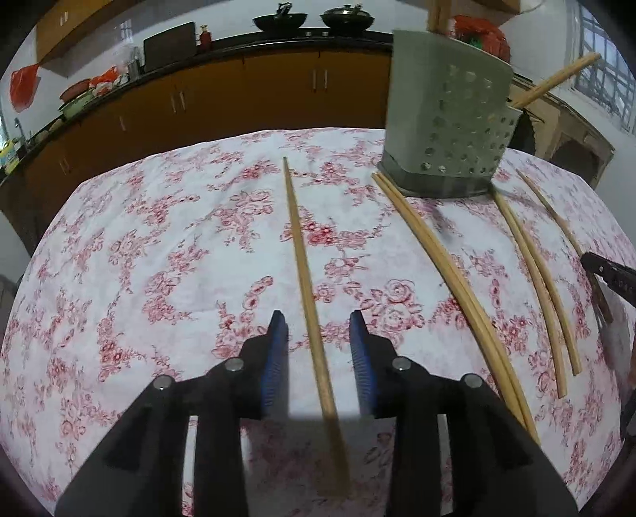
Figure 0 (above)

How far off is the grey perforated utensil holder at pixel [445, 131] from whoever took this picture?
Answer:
0.153 meters.
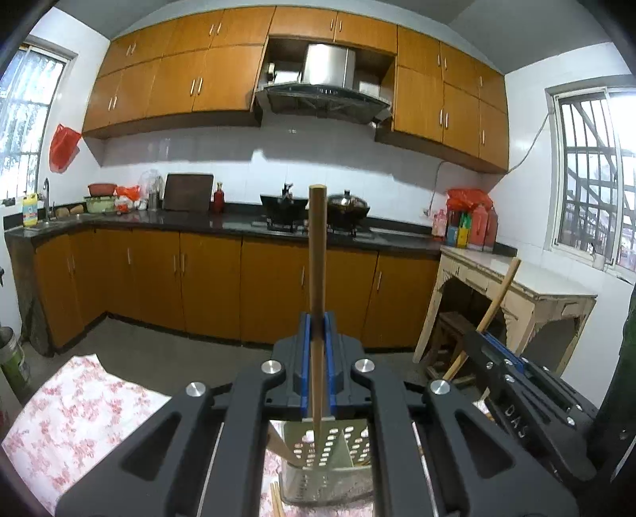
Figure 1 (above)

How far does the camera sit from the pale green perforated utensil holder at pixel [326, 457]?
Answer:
0.210 meters.
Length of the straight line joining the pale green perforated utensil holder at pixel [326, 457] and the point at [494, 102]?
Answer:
2.376 meters.
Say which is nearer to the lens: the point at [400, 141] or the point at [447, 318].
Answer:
The point at [447, 318].
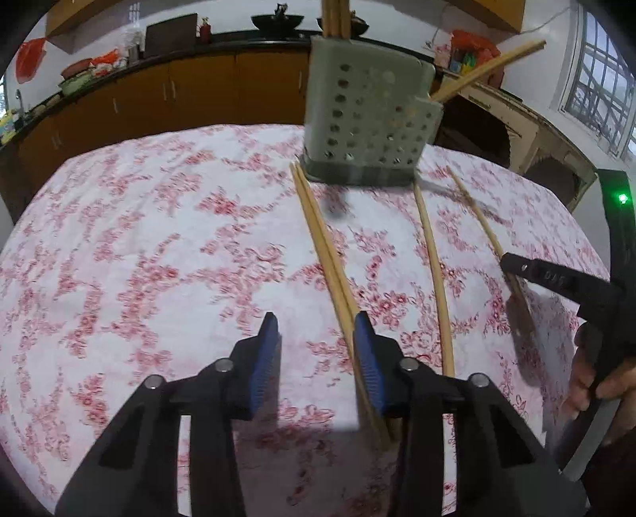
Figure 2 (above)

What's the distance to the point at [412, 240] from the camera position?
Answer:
0.201 meters.
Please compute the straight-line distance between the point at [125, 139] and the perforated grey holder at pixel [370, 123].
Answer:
1.658 meters.
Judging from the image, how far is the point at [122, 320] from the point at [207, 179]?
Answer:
0.161 meters.
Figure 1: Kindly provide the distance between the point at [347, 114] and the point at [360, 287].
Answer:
1.193 meters.
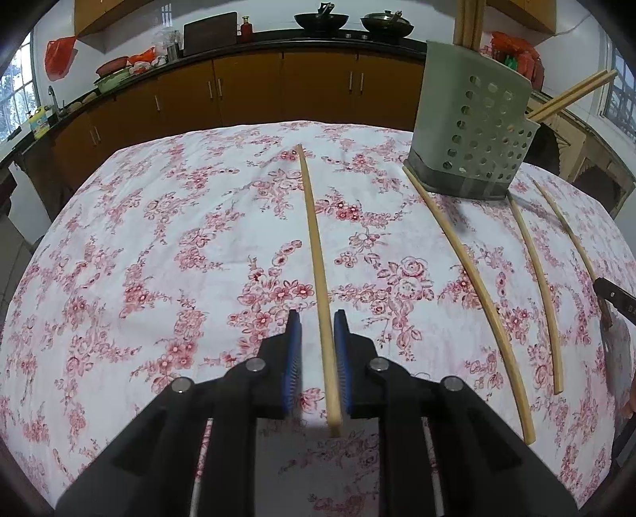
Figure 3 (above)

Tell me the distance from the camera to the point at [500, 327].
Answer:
0.121 meters.
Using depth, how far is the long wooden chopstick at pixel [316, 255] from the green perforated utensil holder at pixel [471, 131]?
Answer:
0.171 meters.
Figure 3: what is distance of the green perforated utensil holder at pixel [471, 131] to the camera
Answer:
0.158 meters.
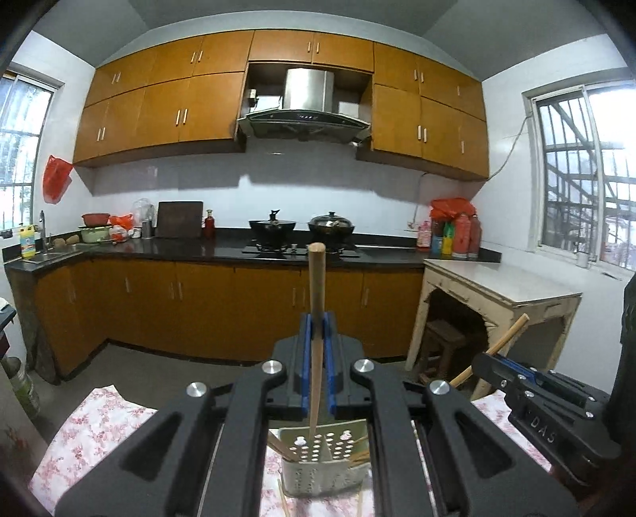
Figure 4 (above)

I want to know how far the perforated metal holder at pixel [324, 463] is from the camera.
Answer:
0.219 meters.
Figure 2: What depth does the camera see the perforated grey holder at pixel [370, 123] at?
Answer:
0.191 meters.
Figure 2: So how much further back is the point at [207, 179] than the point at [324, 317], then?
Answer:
0.076 meters.
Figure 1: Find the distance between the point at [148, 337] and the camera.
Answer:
1.296 meters.
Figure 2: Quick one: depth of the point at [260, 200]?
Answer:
0.210 meters.
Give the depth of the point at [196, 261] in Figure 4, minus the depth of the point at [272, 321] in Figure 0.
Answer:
1.180 meters.
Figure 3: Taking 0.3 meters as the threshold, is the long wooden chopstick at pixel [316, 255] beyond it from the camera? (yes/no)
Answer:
No.
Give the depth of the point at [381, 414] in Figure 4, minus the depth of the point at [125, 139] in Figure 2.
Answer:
-0.989 meters.
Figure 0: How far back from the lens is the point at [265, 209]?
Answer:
0.189 meters.
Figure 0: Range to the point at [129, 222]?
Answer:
0.185 meters.
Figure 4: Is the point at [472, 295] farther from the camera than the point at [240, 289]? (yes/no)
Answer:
No.
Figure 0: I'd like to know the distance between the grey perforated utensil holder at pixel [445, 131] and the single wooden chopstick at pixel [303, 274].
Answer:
0.153 meters.
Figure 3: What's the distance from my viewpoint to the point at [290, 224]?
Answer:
0.178 meters.
